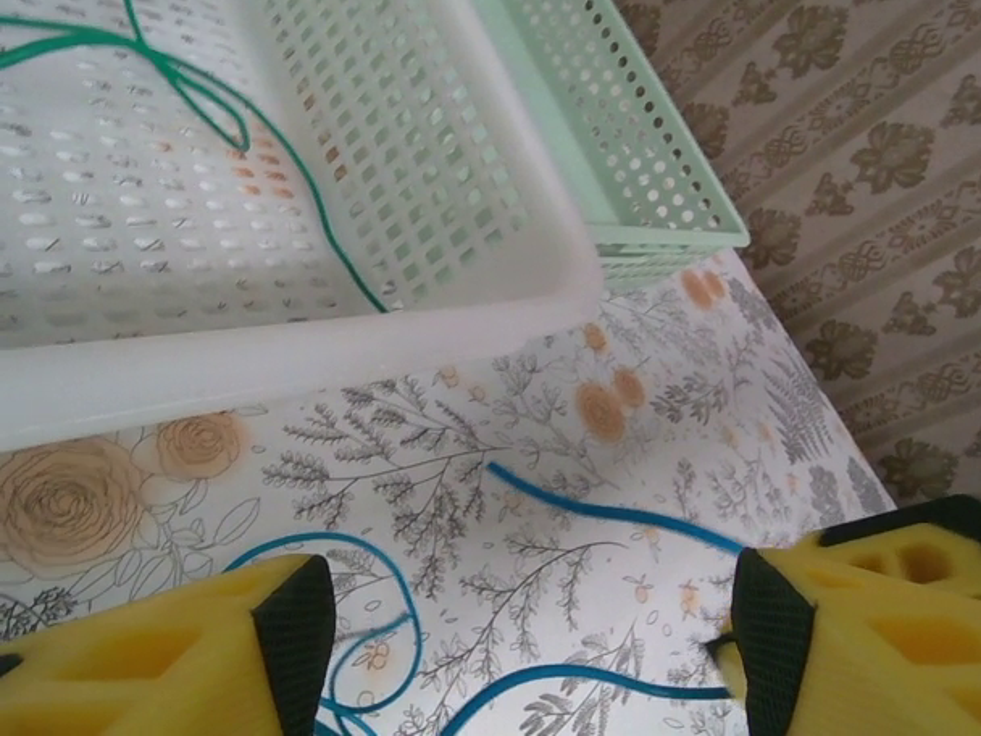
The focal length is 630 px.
Query: Is there more horizontal room between the teal basket located at (657, 207) and the right edge of the photo than between it and the left edge?
Result: No.
Query: Scanning this image left to right, as in English, would you reach the white basket located at (163, 244) before or after the centre?
Result: Before.
